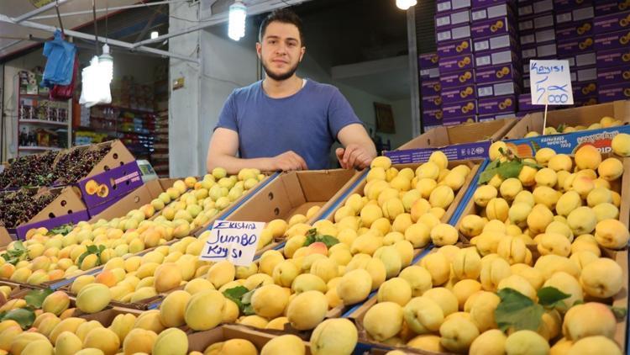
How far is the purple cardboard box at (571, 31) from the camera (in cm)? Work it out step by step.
Edge pixels: (555, 33), (592, 27)
Physical span ≈ 36.1 cm
Apparent span = √((592 - 555)² + (33 - 27)²) = 37 px
Focal length ≈ 460 px
Distance from the camera = focal length · physical span / apparent span = 460 · 36.1 / 37 = 448.8 cm
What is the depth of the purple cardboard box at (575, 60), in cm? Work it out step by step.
Edge pixels: (560, 57), (595, 53)
Physical span ≈ 32.7 cm
Apparent span = √((595 - 560)² + (57 - 53)²) = 35 px
Distance from the camera = focal length · physical span / apparent span = 460 · 32.7 / 35 = 429.8 cm
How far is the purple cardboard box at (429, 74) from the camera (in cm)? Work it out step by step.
Edge pixels: (419, 75), (439, 72)
Physical span ≈ 22.2 cm
Apparent span = √((439 - 419)² + (75 - 72)²) = 20 px
Distance from the camera = focal length · physical span / apparent span = 460 · 22.2 / 20 = 510.6 cm
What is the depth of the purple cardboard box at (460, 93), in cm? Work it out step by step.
Edge pixels: (441, 97), (475, 91)
Physical span ≈ 32.9 cm
Apparent span = √((475 - 441)² + (97 - 91)²) = 35 px
Distance from the camera = focal length · physical span / apparent span = 460 · 32.9 / 35 = 432.4 cm
